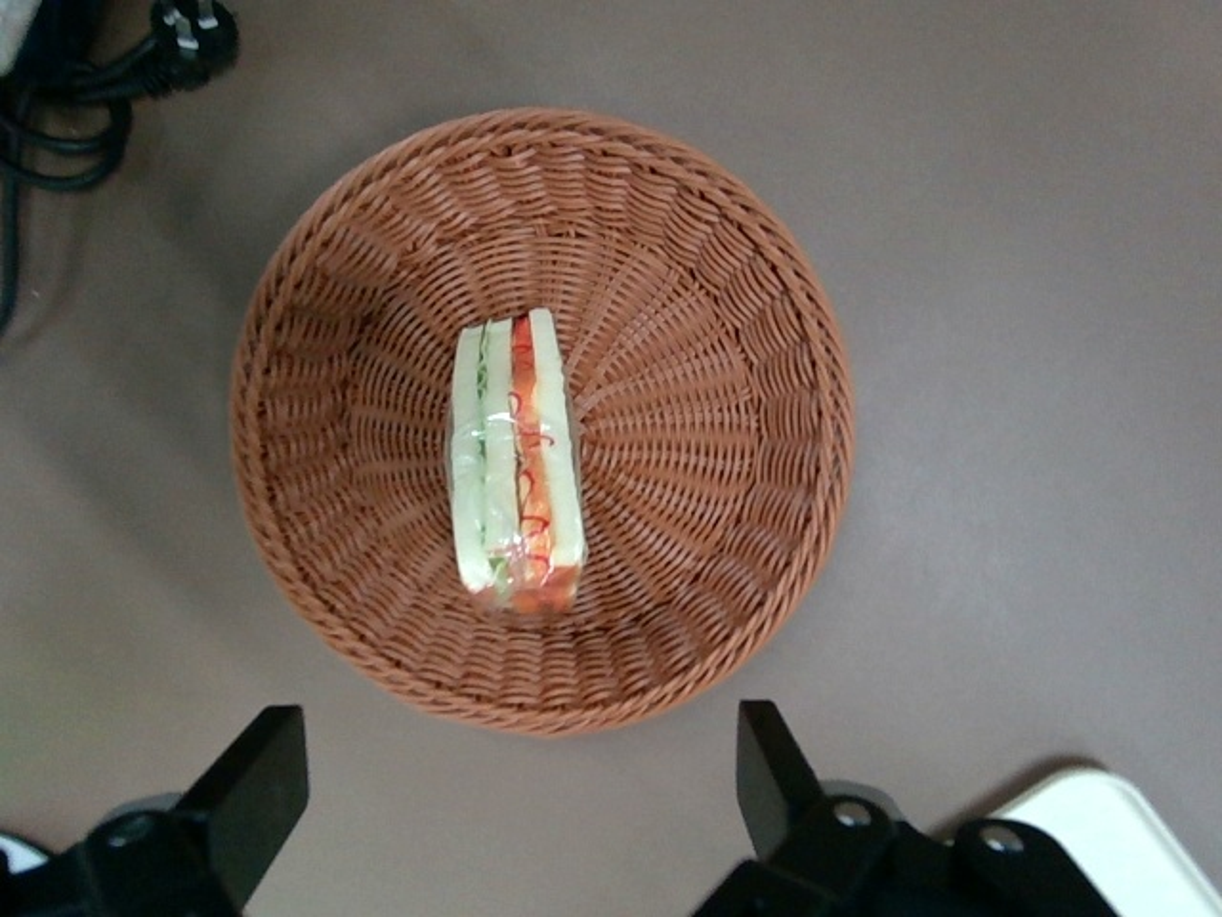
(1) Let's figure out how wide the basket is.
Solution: roughly 29.0 centimetres
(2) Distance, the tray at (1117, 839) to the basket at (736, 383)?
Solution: roughly 33.5 centimetres
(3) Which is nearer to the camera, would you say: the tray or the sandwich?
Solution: the sandwich
